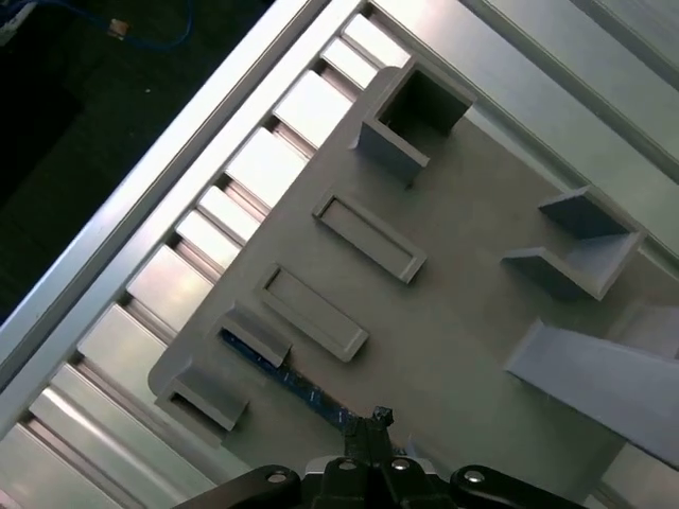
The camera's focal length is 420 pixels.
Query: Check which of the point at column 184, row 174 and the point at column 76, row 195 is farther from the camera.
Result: The point at column 76, row 195
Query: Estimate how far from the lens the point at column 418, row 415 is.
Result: About 21.2 cm
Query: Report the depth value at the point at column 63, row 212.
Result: About 103.5 cm
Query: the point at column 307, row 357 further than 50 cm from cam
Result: No
